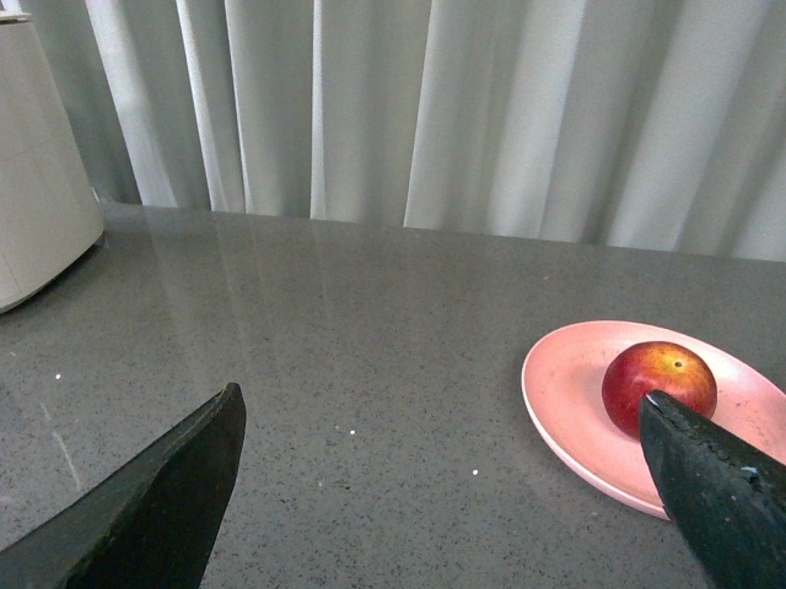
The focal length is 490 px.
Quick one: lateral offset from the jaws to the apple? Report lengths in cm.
20.1 cm right
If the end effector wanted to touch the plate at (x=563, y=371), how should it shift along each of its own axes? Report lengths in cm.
15.3 cm right, then 21.9 cm down, then 29.0 cm forward
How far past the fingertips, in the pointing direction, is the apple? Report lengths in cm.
~21.7 cm
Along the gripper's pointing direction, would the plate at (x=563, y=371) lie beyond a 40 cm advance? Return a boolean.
False
